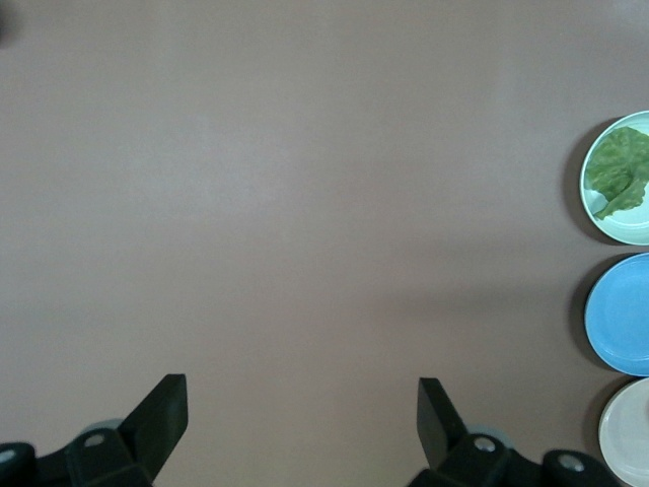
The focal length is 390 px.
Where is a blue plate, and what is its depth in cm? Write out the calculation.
Location: (619, 299)
Opposite edges: (617, 264), (617, 368)
Size in the image = 368 - 264 = 104 px
Actual size ≈ 16.7 cm
Distance = focal length × actual size / size in the image = 390 × 16.7 / 104 = 62.6 cm
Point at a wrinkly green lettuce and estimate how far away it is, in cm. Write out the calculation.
Location: (619, 166)
Opposite edges: (617, 129), (617, 210)
Size in the image = 210 - 129 = 81 px
Actual size ≈ 12.2 cm
Distance = focal length × actual size / size in the image = 390 × 12.2 / 81 = 58.7 cm
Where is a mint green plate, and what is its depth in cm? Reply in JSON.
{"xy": [627, 225], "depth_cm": 60.3}
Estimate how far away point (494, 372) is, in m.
0.640
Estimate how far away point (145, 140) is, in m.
0.616
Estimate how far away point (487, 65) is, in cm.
59.2
